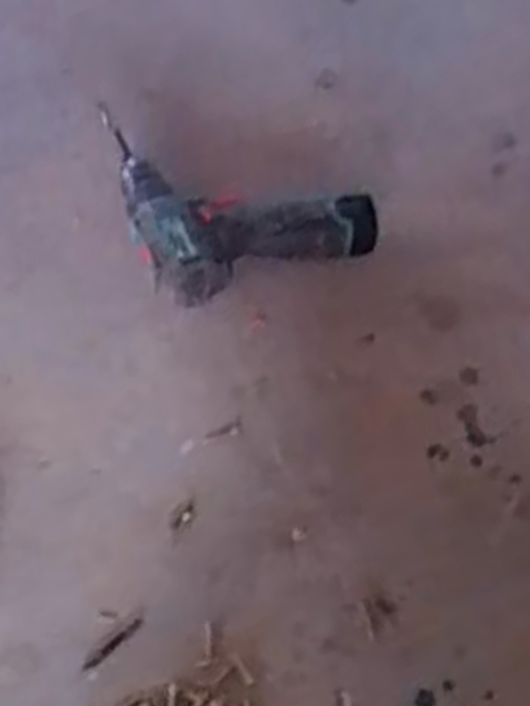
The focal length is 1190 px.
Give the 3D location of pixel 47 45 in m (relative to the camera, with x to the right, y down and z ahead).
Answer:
(-0.225, -0.313, 1.259)

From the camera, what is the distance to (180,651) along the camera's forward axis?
855 mm

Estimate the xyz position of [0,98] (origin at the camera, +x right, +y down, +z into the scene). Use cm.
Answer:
(-25.9, -24.8, 118.7)

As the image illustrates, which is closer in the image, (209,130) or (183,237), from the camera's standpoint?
(183,237)

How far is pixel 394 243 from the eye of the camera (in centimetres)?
108.3

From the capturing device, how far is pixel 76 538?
0.901m

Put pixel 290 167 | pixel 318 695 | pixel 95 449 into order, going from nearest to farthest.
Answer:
pixel 318 695, pixel 95 449, pixel 290 167

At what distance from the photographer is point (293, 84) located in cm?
120.1

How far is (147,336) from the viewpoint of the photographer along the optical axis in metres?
1.027

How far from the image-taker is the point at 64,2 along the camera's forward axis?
1.306 m

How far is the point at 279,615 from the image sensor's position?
0.880 m

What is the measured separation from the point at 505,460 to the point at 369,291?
0.634ft

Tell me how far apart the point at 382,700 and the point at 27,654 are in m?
0.261

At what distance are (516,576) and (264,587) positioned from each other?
0.618 feet

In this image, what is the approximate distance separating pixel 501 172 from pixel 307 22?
251mm

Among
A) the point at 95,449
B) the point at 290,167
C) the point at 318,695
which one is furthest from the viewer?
the point at 290,167

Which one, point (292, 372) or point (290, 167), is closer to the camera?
point (292, 372)

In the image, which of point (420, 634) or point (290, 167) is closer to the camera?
point (420, 634)

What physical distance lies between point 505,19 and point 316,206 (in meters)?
0.321

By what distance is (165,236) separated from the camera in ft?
3.370

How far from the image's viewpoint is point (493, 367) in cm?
101.8

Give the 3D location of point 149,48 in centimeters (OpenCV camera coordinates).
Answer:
(-12.1, -31.1, 127.6)

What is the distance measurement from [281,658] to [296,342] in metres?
0.286
